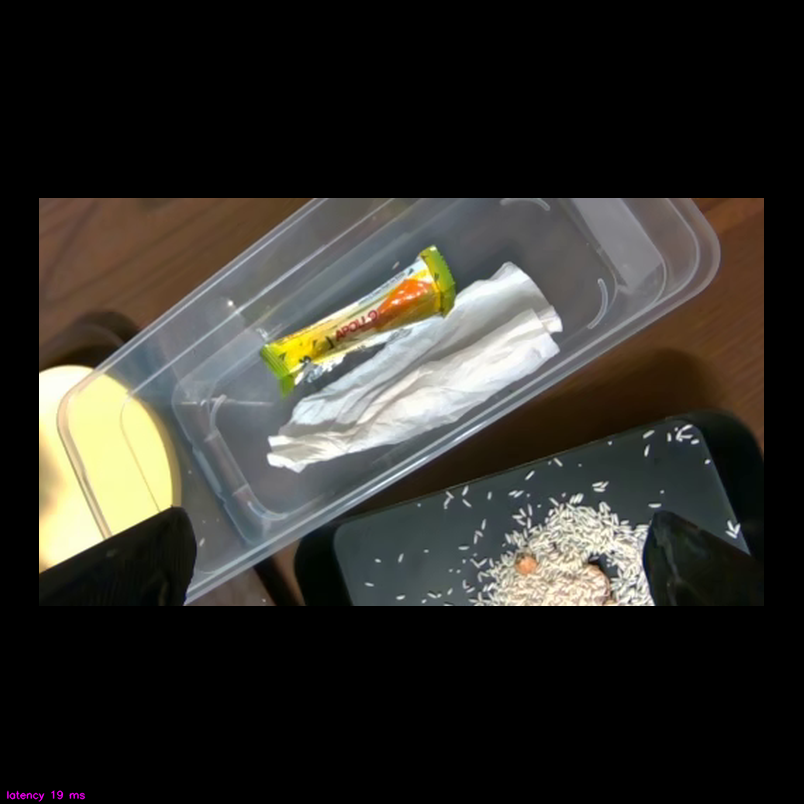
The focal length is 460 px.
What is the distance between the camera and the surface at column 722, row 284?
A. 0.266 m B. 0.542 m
A. 0.266 m
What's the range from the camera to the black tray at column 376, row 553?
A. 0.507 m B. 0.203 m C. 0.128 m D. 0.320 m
D. 0.320 m
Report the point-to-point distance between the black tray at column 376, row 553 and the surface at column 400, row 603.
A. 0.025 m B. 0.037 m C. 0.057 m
B. 0.037 m
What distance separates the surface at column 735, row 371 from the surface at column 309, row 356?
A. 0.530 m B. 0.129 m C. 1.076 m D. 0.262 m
D. 0.262 m
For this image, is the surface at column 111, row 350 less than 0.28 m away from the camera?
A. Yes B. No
B. No
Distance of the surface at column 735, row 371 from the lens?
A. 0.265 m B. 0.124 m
A. 0.265 m
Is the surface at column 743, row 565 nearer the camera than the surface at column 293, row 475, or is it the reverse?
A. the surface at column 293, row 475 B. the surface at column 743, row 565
B. the surface at column 743, row 565
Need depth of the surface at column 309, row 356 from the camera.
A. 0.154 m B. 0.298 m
B. 0.298 m
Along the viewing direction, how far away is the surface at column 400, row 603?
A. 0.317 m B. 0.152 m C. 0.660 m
A. 0.317 m
